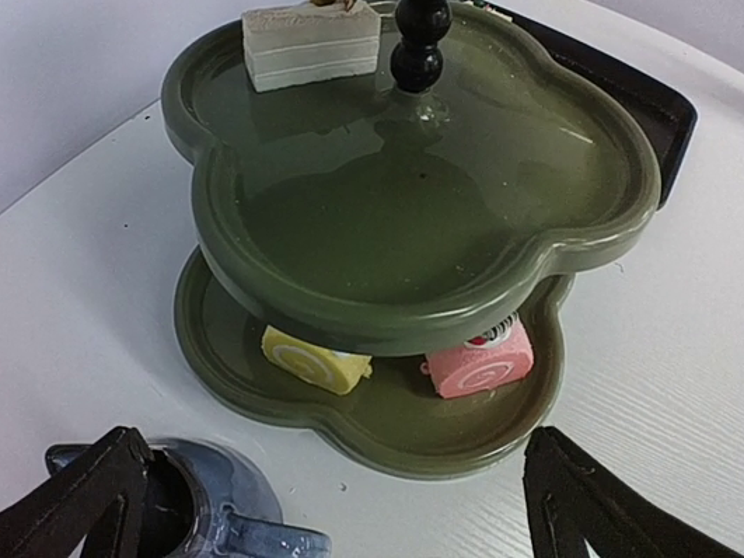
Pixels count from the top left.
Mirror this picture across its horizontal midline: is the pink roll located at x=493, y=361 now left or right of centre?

right

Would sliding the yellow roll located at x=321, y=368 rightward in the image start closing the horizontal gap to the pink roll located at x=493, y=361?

yes

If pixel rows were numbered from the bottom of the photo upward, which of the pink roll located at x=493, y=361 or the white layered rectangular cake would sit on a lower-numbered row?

the pink roll

